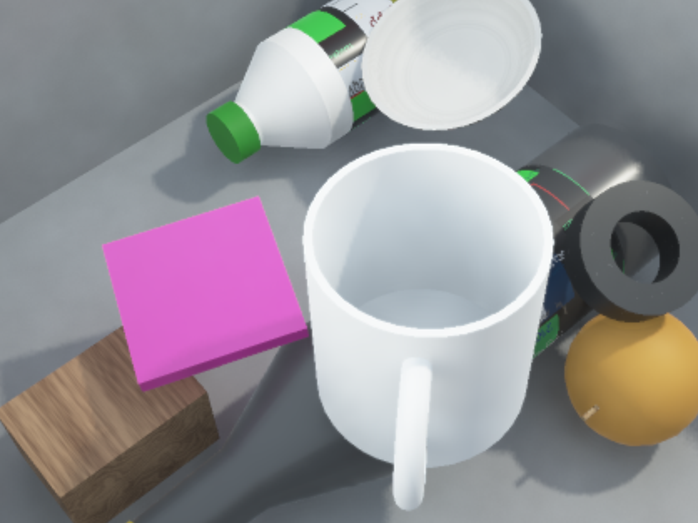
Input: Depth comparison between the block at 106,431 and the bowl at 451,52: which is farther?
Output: the bowl
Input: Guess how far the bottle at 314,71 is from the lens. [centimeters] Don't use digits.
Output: fifty-six centimetres
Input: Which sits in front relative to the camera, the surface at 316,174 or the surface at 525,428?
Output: the surface at 525,428
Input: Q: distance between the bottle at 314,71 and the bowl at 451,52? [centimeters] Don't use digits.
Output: seven centimetres
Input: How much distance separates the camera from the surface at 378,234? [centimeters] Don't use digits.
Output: forty-three centimetres
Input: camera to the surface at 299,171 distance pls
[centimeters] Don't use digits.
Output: sixty centimetres
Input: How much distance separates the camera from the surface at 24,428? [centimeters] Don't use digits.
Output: forty-six centimetres
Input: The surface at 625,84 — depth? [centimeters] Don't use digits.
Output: fifty-seven centimetres
